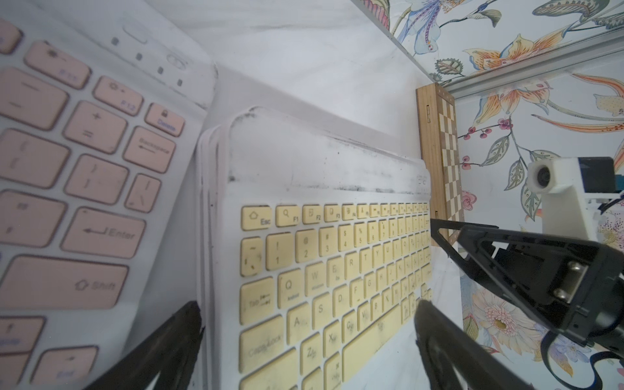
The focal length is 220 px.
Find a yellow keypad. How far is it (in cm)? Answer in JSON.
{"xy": [306, 237], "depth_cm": 10.6}
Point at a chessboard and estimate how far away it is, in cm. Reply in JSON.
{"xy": [436, 102], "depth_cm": 33.5}
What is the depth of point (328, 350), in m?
0.12
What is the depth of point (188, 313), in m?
0.09
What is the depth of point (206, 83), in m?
0.11
